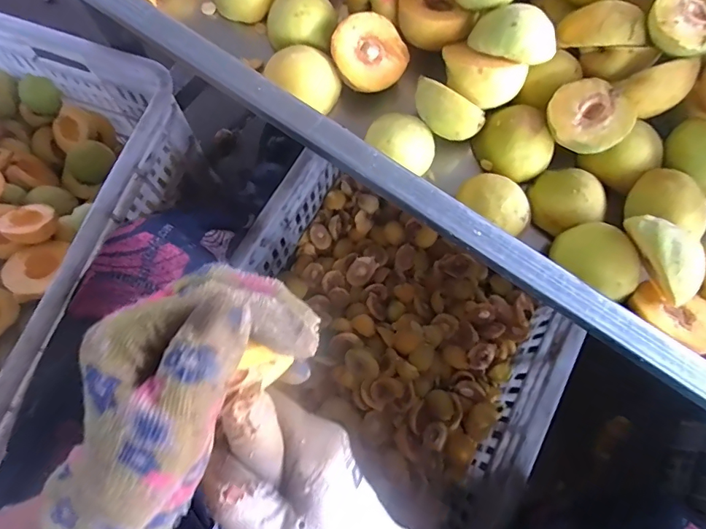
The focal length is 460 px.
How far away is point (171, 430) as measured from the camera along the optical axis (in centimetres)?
16.2

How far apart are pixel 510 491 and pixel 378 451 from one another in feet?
0.484

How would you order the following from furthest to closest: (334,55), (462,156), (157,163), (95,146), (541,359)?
(95,146)
(157,163)
(541,359)
(462,156)
(334,55)

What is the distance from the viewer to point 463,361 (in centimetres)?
52.8

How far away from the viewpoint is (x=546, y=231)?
1.160ft

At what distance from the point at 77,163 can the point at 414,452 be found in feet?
1.897

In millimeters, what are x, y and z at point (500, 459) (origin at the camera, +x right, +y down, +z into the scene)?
(148, 195, 456)

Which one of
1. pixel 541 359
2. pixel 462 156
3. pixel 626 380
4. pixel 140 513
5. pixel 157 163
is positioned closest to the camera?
pixel 140 513

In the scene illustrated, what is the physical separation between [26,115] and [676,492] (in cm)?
106.5

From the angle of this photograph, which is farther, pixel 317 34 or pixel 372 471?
pixel 372 471

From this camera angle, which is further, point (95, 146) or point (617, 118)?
point (95, 146)

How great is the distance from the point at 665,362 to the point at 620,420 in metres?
0.510

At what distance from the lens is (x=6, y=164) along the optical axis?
0.621m

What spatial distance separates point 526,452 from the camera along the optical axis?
0.433 metres

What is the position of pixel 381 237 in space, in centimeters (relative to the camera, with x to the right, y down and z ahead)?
(3.9, -3.6, 61.2)

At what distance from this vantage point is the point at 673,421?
0.721 m

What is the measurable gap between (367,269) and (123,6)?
0.375 metres

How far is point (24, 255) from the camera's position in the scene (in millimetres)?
538

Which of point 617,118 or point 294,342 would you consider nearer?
point 294,342

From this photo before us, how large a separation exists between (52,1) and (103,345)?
112.5 cm

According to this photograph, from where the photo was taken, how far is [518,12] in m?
0.328

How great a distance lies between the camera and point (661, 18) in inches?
12.61

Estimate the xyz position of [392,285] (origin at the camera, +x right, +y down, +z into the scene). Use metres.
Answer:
(0.052, 0.027, 0.603)
